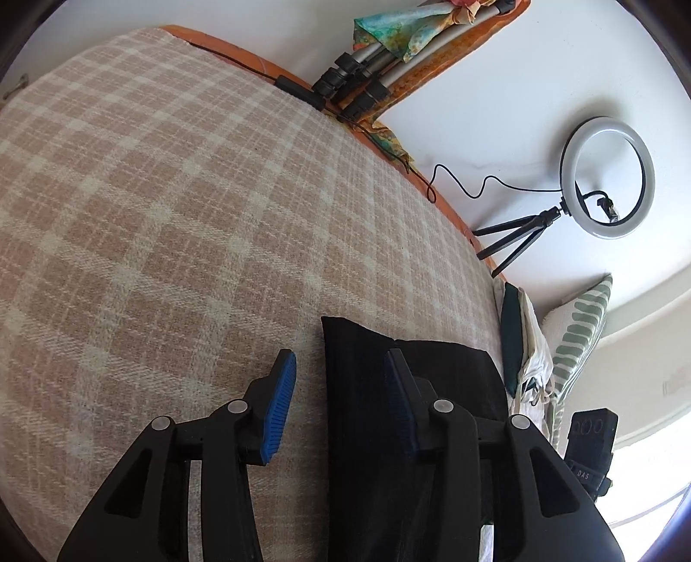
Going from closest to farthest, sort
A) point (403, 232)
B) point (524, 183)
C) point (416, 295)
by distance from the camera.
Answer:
point (416, 295), point (403, 232), point (524, 183)

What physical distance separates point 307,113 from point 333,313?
0.220 metres

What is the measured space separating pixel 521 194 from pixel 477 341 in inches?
13.33

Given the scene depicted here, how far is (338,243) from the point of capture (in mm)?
188

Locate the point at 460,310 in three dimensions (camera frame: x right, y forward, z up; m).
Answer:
(0.143, 0.294, -0.028)

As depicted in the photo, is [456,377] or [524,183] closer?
[456,377]

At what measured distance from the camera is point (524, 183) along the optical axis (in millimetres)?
398

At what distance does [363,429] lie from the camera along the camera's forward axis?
0.411 feet

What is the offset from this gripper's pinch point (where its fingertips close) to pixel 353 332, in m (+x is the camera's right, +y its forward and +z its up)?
(0.008, 0.022, 0.008)

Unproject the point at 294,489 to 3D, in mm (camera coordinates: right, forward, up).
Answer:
(-22, 99, -97)

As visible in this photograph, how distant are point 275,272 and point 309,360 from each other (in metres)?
0.051

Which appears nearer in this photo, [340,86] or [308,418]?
[308,418]

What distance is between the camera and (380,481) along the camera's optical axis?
0.374 ft

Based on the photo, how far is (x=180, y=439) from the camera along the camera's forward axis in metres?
0.060

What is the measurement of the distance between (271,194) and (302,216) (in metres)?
0.026

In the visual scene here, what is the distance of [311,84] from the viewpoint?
29.5 cm

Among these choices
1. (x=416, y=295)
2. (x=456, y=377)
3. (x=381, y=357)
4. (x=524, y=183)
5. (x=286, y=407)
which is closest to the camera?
(x=286, y=407)

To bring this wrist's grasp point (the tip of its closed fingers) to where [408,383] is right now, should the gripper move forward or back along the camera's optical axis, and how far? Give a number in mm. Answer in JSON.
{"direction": "back", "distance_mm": 43}

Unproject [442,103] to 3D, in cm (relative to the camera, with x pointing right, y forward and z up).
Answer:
(15.0, 30.3, 27.0)

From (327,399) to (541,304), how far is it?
40.13 inches

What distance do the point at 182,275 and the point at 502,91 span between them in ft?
1.480

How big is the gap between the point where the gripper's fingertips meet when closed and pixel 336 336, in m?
0.015

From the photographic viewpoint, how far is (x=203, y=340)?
0.104 metres

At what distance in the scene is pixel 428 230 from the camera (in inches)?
12.45

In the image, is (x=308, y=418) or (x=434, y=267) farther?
(x=434, y=267)

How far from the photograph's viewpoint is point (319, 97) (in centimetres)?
26.1

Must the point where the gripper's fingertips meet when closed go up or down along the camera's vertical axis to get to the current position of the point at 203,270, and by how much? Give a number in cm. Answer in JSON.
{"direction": "up", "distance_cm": 4.2}
